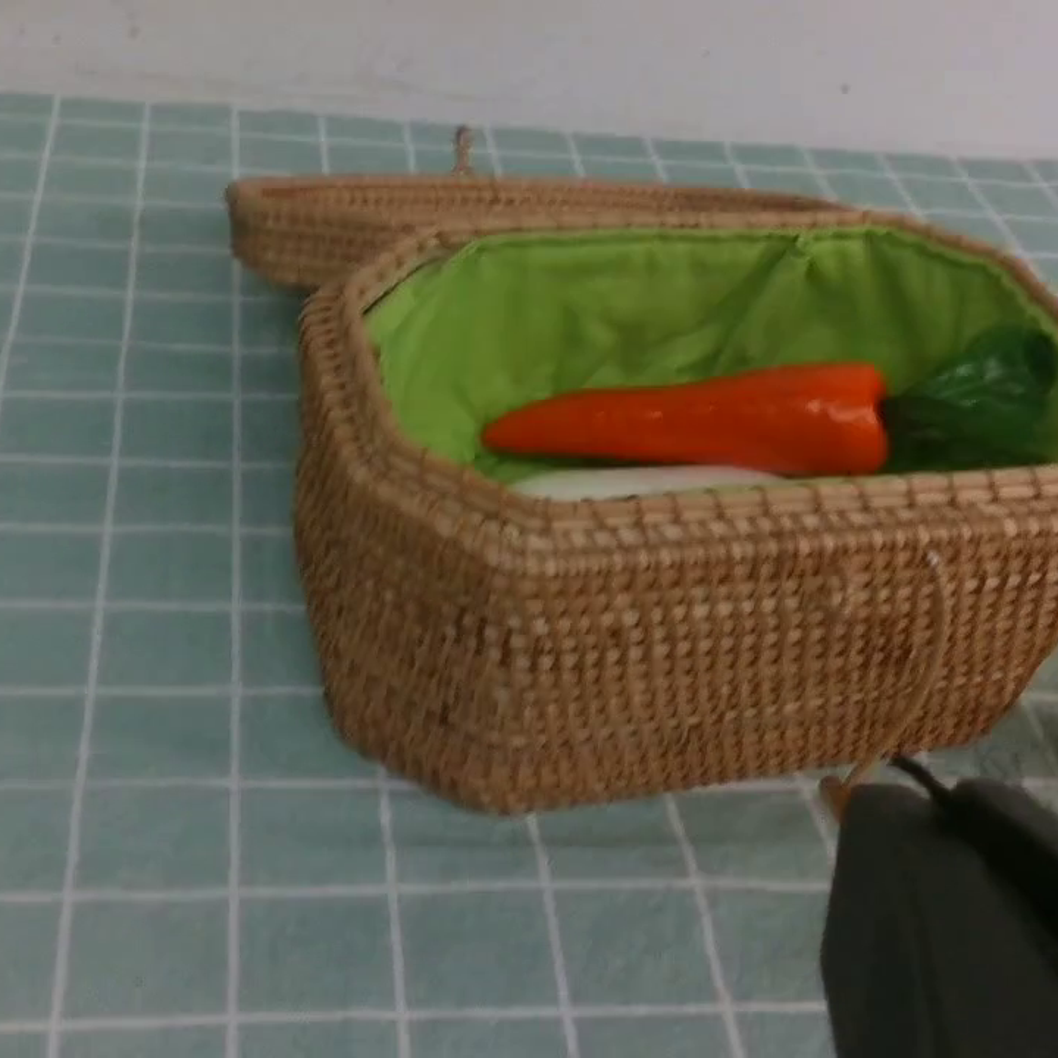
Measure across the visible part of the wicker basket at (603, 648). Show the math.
Physical span ≈ 19.6 cm
Opposite edges: (714, 215), (737, 777)
Apparent span = sqrt((737 - 714)^2 + (777 - 215)^2) = 562 px
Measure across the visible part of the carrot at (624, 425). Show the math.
Physical span ≈ 13.9 cm
Opposite edges: (483, 429), (880, 418)
Apparent span = sqrt((880 - 483)^2 + (429 - 418)^2) = 397 px
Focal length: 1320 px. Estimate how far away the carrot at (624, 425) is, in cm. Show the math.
Distance = focal length * physical span / apparent span = 1320 * 13.9 / 397 = 46.2 cm
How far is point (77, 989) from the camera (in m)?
0.37
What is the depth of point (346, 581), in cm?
40.1
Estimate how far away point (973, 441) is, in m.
0.45
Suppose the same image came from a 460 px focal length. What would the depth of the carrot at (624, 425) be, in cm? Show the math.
Distance = focal length * physical span / apparent span = 460 * 13.9 / 397 = 16.1 cm
